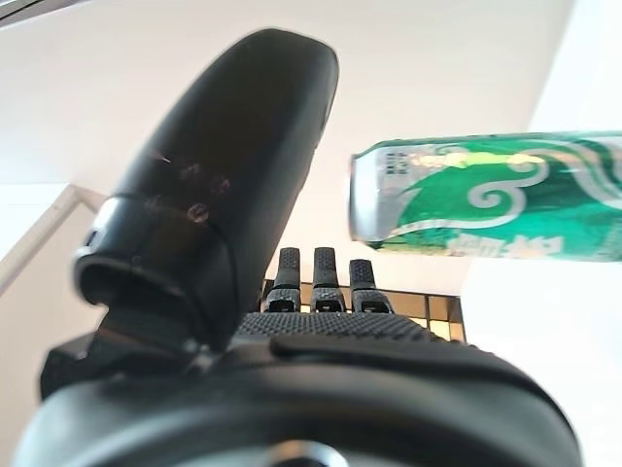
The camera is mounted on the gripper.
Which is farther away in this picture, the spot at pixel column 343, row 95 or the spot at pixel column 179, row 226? spot at pixel column 343, row 95
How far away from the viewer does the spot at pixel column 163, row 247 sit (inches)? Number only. 1.9
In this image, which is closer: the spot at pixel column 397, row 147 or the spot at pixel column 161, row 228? spot at pixel column 161, row 228
